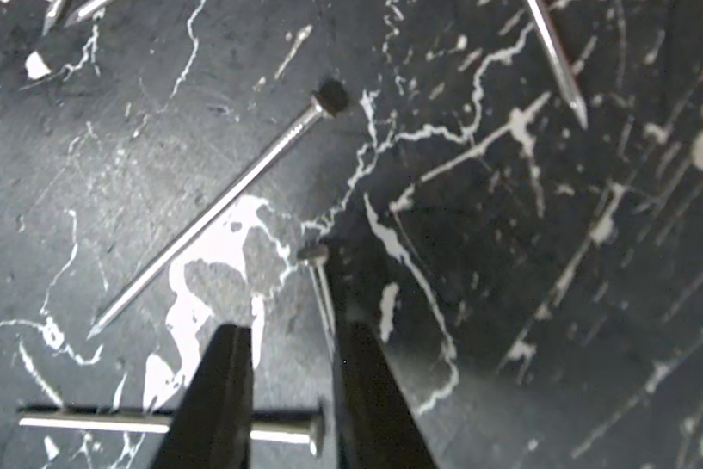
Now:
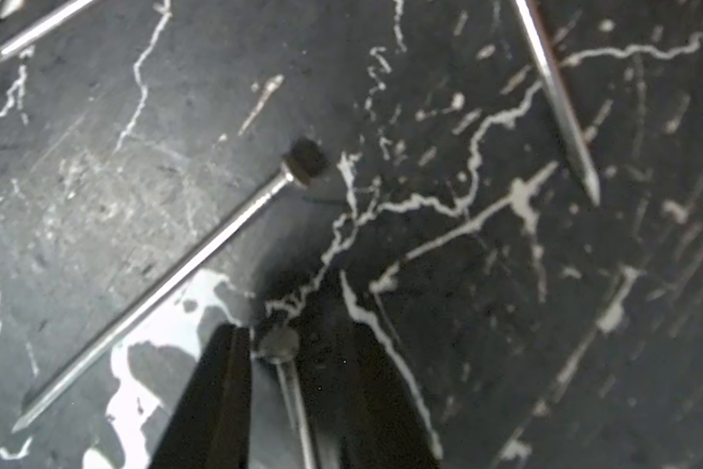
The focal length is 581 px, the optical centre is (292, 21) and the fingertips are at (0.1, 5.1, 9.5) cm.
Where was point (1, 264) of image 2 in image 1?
[77, 195]
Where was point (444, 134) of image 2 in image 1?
[450, 71]
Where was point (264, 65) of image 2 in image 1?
[296, 18]
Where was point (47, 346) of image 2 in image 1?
[116, 265]
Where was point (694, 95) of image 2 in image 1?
[669, 30]
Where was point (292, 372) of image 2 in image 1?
[323, 283]
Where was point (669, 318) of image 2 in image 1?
[655, 229]
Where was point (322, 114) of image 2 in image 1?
[345, 58]
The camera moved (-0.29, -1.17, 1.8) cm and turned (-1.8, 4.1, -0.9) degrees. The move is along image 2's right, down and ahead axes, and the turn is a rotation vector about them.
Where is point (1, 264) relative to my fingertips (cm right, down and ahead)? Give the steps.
Same point in image 1: (77, 195)
Lens distortion: small
Corrected for the turn = (77, 195) rotated by (1.8, -4.1, 0.9) degrees = (28, 176)
Parallax in y = 176 − 264 = -88 px
Pixels from centre = 176 − 21 = 155 px
Depth = (focal length × move down − pixels from centre × move ahead) ÷ parallax = (581 × (-1.17) − 155 × 1.8) ÷ (-88) = (-679.77 − 279) ÷ (-88) = -958.77 ÷ (-88) = 10.9 cm
Right of the camera ≈ -5.5 cm
Down from the camera ≈ 4.3 cm
From the fingertips = (right, down, depth) − fingertips = (-5.5, 4.3, 10.9) − (0.1, 5.1, 9.5) = (-5.6, -0.8, 1.4) cm
Would the fingertips close on that exact spot? no
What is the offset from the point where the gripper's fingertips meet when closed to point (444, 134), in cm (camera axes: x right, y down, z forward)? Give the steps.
Same point in image 1: (450, 71)
Lens distortion: small
Corrected for the turn = (450, 71) rotated by (1.8, -4.1, 0.9) degrees = (405, 54)
Parallax in y = 54 − 134 = -80 px
Pixels from centre = 54 − 21 = 33 px
Depth = (focal length × move down − pixels from centre × move ahead) ÷ parallax = (581 × (-1.17) − 33 × 1.8) ÷ (-80) = (-679.77 − 59.4) ÷ (-80) = -739.17 ÷ (-80) = 9.2 cm
Right of the camera = (x − centre x) × depth ÷ focal length = (444 − 292) × 9.2 ÷ 581 = 2.4 cm
Down from the camera = (y − centre y) × depth ÷ focal length = (134 − 21) × 9.2 ÷ 581 = 1.8 cm
From the fingertips = (right, down, depth) − fingertips = (2.4, 1.8, 9.2) − (0.1, 5.1, 9.5) = (2.3, -3.3, -0.3) cm
Would the fingertips close on that exact spot? no
